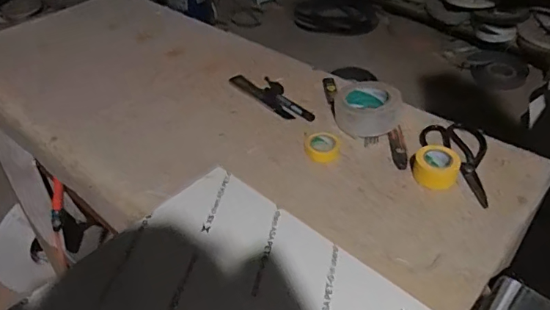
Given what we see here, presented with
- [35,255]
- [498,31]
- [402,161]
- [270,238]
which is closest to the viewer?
[270,238]

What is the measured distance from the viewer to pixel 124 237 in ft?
2.064

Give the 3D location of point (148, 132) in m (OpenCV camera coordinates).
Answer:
(-0.230, -0.041, 0.855)

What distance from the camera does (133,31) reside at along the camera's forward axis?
1.079 metres

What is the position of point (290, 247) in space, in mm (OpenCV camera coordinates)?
(20, 120, 615)

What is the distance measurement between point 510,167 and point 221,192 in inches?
18.04

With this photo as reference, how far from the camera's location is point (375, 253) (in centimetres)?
62.7

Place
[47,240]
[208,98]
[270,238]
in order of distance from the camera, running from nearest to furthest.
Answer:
1. [270,238]
2. [208,98]
3. [47,240]

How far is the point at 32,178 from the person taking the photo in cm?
114.1

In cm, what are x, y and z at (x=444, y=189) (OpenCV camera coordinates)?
(25.5, 5.1, 71.0)

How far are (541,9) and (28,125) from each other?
8.201 feet

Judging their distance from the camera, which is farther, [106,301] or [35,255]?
[35,255]

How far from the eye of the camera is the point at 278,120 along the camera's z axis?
2.884 ft

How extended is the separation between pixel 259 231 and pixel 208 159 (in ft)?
0.720

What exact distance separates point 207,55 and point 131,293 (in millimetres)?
580

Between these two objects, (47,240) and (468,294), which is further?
(47,240)

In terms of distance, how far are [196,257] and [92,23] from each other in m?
0.736

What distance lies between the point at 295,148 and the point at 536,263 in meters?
1.301

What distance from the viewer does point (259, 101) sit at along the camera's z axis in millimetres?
916

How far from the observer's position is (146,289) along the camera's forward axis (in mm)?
568

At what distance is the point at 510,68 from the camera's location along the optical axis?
2464 mm

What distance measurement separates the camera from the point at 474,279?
1.949 feet
